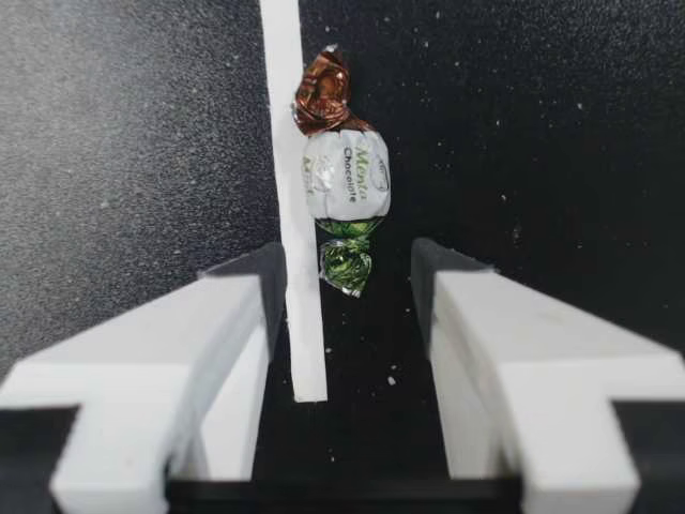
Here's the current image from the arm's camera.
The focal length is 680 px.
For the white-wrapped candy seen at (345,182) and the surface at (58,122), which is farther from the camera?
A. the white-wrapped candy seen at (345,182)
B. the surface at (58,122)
B
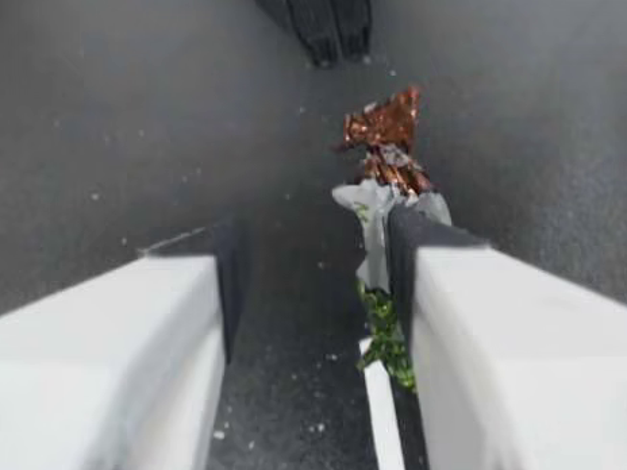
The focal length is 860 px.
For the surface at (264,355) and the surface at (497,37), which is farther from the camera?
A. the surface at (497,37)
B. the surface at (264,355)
A
